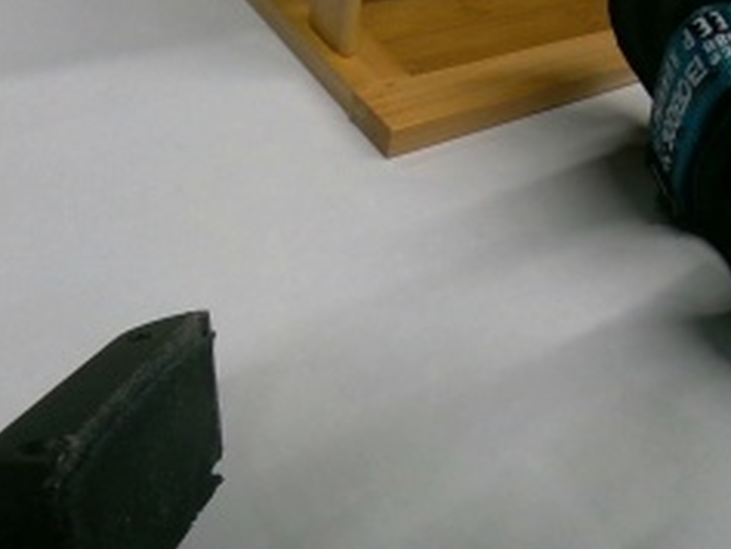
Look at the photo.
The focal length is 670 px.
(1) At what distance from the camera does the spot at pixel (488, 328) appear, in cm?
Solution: 15.4 cm
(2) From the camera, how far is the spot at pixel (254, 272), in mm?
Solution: 158 mm
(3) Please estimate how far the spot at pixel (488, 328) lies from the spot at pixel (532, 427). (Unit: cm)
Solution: 2.6 cm
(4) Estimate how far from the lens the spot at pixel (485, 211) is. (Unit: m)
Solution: 0.179 m
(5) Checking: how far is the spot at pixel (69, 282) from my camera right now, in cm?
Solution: 15.2 cm
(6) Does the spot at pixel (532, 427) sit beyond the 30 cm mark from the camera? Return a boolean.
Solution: false
